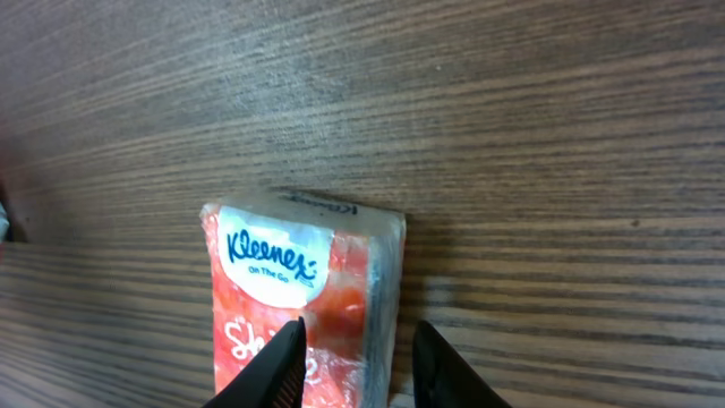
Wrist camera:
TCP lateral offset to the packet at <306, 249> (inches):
0.5 left
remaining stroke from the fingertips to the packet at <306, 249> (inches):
0.2
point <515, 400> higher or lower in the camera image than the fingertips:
lower
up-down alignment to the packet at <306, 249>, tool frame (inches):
0.9 up
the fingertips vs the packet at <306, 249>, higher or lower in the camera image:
lower
